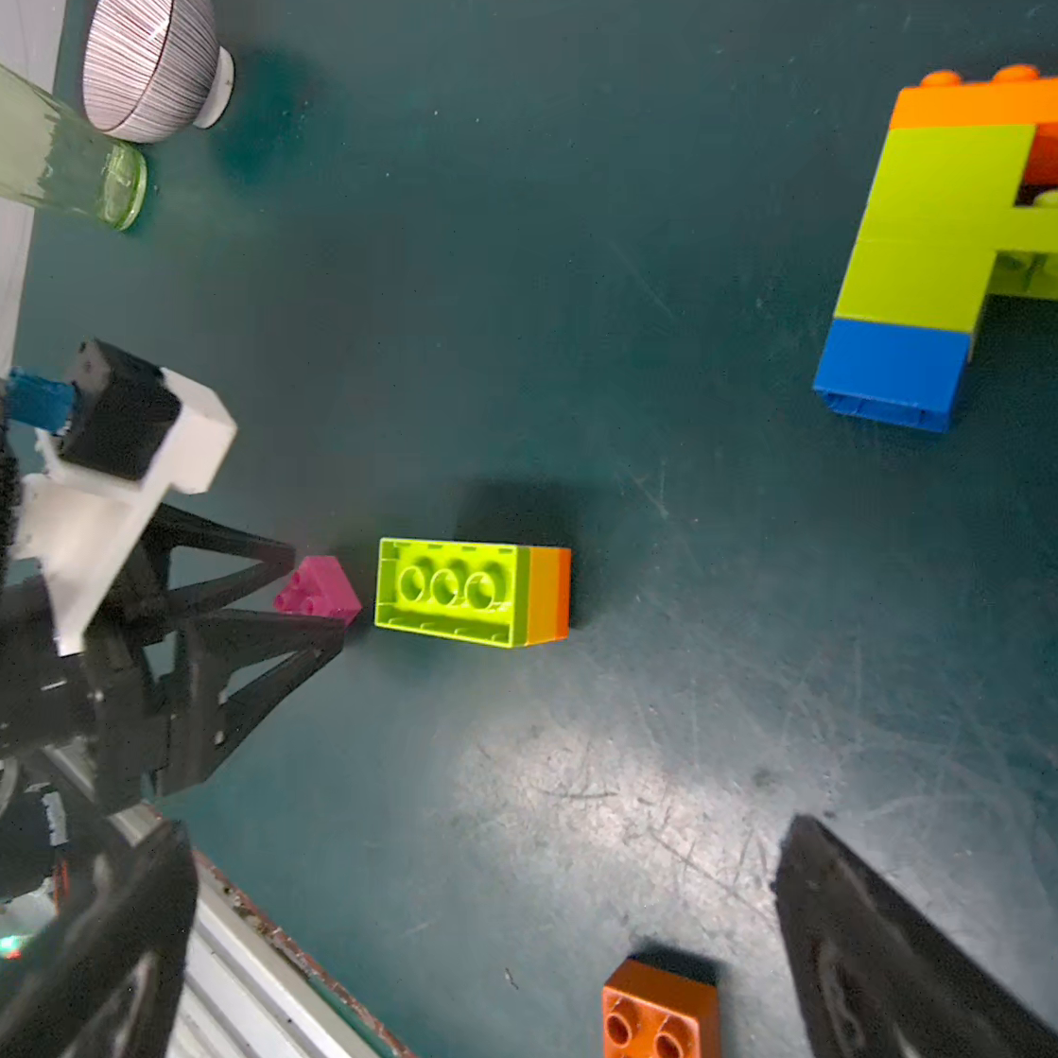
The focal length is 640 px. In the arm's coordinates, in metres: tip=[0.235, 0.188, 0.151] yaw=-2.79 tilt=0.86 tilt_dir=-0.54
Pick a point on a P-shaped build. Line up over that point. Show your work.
P-shaped build: pixel (974, 227)
Spot straight below the gripper: (737, 724)
Gap right in the picture ≈ 0.072 m
Gap up in the picture ≈ 0.124 m
Picture right, in the arm's axes = (cos(yaw), sin(yaw)) = (cos(-2.79), sin(-2.79)) = (-0.939, -0.344)
Picture up, in the arm's axes = (-sin(yaw), cos(yaw)) = (0.344, -0.939)
Move = gap right × picture right + gap up × picture up = 0.072 × (-0.939, -0.344) + 0.124 × (0.344, -0.939) = (-0.025, -0.141) m
Goal = tip + move = (0.235, 0.188) + (-0.025, -0.141) = (0.210, 0.047) m
Length of the move = √((-0.025)² + (-0.141)²) = 0.143 m
Lined up before the move (within 0.02 m)? 0.143 ≥ 0.02, so no
